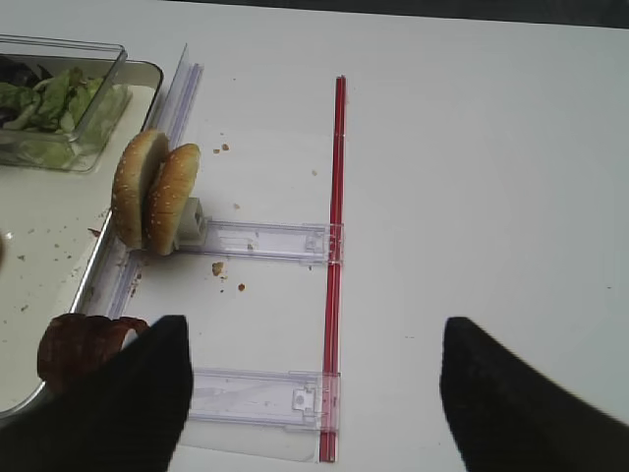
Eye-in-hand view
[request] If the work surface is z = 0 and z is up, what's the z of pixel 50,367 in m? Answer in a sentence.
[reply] Pixel 50,367 is 0.06 m above the work surface.
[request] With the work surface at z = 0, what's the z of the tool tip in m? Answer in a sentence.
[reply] The fingertips are 0.23 m off the work surface.
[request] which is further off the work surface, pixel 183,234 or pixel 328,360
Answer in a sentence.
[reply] Of pixel 183,234 and pixel 328,360, pixel 183,234 is higher.
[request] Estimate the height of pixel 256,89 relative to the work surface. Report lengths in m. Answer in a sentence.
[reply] Pixel 256,89 is 0.00 m above the work surface.
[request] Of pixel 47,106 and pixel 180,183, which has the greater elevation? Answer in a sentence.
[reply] The one that's higher is pixel 180,183.
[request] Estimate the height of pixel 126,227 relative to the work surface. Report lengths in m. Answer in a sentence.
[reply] Pixel 126,227 is 0.06 m above the work surface.
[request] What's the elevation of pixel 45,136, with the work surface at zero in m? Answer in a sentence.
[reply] Relative to the work surface, the height of pixel 45,136 is 0.03 m.
